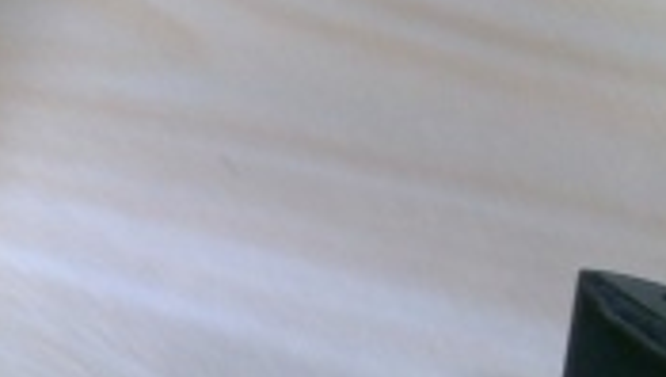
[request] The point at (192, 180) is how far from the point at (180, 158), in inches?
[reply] 0.2
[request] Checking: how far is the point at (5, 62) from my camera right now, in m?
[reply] 0.152
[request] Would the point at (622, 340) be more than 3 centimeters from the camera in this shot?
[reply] Yep
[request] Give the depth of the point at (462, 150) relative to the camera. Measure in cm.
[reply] 14.1
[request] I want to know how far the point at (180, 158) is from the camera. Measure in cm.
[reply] 14.1
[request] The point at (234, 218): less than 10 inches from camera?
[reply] Yep
